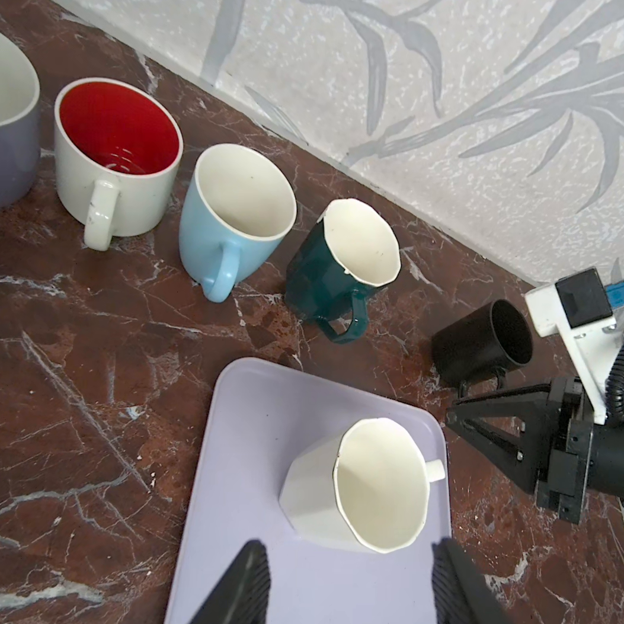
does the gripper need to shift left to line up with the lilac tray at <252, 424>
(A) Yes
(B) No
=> A
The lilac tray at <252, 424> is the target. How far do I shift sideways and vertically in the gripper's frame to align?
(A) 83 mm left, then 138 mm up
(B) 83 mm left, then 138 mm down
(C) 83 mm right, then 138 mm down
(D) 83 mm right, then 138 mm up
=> B
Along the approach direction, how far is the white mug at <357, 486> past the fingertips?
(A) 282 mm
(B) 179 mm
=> B
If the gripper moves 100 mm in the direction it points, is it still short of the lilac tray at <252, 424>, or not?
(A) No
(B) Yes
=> B
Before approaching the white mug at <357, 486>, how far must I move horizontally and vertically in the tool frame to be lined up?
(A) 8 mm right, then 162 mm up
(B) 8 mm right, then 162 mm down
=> B
